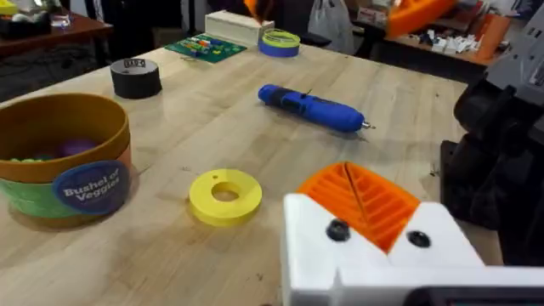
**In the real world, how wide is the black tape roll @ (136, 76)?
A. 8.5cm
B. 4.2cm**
A

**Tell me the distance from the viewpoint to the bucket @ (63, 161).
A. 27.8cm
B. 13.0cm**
A

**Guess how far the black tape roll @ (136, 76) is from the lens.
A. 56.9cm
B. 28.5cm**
A

